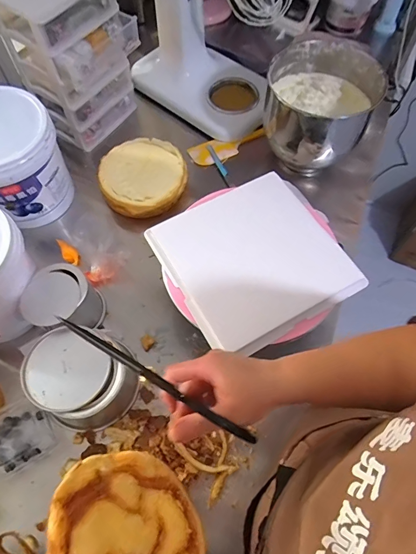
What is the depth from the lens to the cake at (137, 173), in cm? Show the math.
Edges: (97, 178), (187, 178)
Physical size across the line of sight: about 19.3 cm
Apparent size = 187 - 97 = 90 px
Focal length: about 380 px
Distance = focal length * physical size / apparent size = 380 * 19.3 / 90 = 81.5 cm
